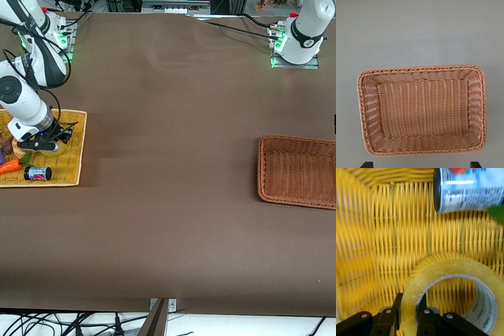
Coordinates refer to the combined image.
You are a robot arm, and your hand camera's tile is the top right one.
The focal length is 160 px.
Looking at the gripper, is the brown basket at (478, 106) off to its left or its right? Right.
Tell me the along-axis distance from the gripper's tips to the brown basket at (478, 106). ~29.9cm.
